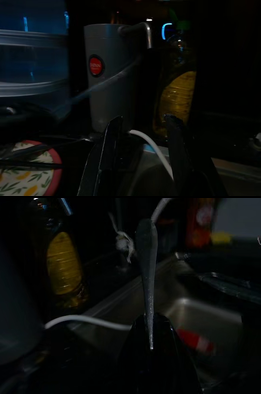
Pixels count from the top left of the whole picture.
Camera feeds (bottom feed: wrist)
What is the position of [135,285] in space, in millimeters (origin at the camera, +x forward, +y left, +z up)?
(487, -17, 32)

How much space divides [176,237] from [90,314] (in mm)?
499

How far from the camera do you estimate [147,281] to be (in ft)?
0.30

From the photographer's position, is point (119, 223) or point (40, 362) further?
point (119, 223)

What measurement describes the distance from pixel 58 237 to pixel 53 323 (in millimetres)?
164

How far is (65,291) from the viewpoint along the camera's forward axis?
0.37 m

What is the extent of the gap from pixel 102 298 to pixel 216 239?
529 mm

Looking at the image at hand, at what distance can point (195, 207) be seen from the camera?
60.2 cm

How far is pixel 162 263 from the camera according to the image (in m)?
0.60

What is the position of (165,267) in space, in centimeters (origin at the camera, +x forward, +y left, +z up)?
(59.6, -12.5, 10.2)

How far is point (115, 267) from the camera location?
0.52 meters

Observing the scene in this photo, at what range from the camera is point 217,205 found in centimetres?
62.4

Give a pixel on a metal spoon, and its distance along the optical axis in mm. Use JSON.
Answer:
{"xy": [147, 258], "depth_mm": 96}

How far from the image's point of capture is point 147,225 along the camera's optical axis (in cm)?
10.7

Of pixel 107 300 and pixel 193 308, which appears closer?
pixel 107 300

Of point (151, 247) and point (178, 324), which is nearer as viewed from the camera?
point (151, 247)

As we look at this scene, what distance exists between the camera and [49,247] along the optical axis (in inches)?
12.65

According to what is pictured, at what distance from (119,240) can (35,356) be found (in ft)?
1.11
